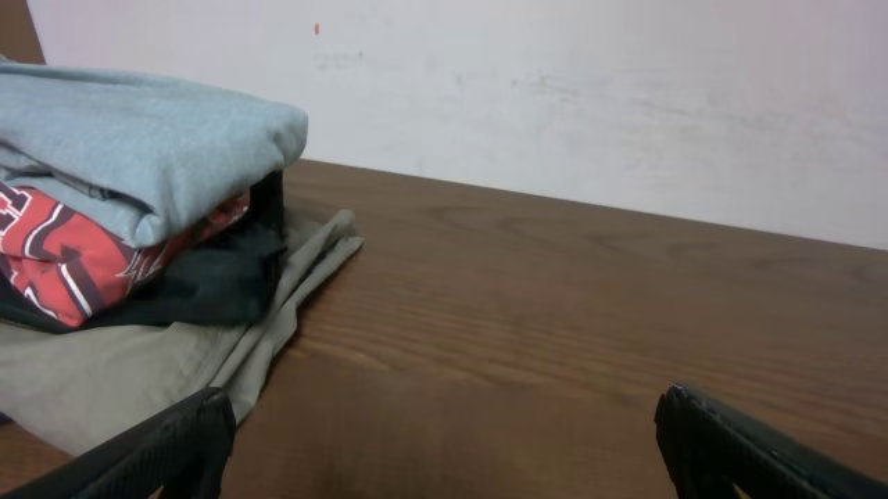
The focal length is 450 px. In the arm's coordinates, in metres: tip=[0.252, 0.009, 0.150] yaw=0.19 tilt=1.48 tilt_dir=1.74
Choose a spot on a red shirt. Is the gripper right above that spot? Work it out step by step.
Red shirt: at (63, 264)
Where the gripper would land: below the picture
Offset right in the picture ≈ -0.183 m
Offset up in the picture ≈ 0.125 m
Picture right, in the arm's axes = (cos(yaw), sin(yaw)) = (cos(0.19), sin(0.19)) = (0.982, 0.189)
Picture up, in the arm's axes = (-sin(yaw), cos(yaw)) = (-0.189, 0.982)
Move = offset right × picture right + offset up × picture up = -0.183 × (0.982, 0.189) + 0.125 × (-0.189, 0.982) = (-0.203, 0.088) m
New position = tip + move = (0.252, 0.009) + (-0.203, 0.088) = (0.049, 0.097) m
Distance to move = √((-0.203)² + 0.088²) = 0.221 m
Lined up (within 0.02 m)? 0.221 ≥ 0.02, so no
